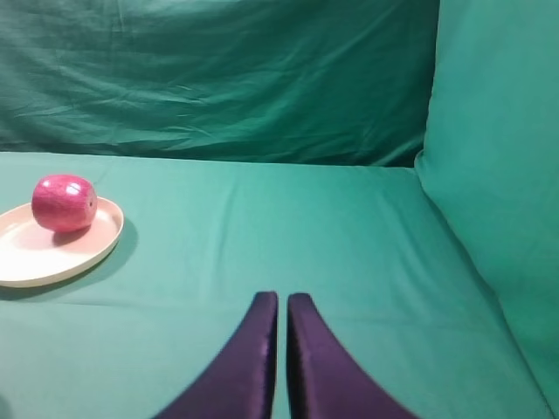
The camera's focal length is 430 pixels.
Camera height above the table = 363 mm.
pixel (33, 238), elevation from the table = 0 mm.
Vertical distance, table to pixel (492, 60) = 234 mm.
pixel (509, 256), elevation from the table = 79 mm.
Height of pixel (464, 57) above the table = 216 mm.
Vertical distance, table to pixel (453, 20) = 248 mm.
